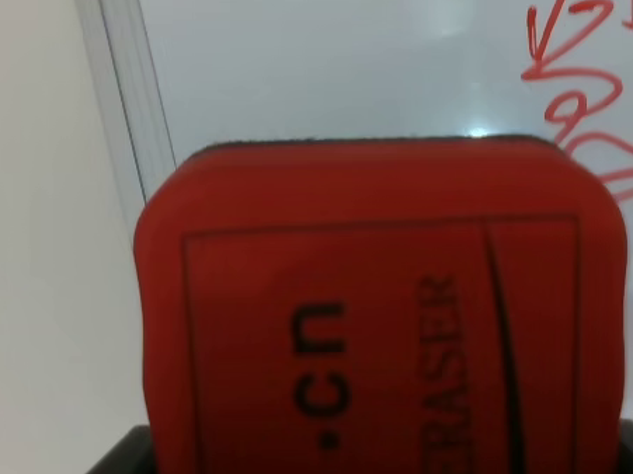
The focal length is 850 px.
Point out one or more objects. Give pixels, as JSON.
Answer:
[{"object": "eraser", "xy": [381, 352]}]

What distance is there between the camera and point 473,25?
0.748 feet

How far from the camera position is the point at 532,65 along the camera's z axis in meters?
0.227

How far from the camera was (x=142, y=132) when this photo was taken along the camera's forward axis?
237 mm

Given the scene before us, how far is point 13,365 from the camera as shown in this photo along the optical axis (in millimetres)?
240

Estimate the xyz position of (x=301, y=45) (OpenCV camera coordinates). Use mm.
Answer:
(-4, -52, 231)

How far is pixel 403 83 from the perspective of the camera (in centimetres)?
22.9

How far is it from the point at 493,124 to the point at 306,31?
0.185 feet

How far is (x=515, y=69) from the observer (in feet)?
0.749

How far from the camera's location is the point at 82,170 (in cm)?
23.9

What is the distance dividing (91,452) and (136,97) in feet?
0.321

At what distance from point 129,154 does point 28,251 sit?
3.9 centimetres

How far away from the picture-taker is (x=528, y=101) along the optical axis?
8.94 inches

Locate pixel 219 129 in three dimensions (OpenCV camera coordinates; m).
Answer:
(-0.026, -0.029, 0.234)

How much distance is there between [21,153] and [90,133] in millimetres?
19
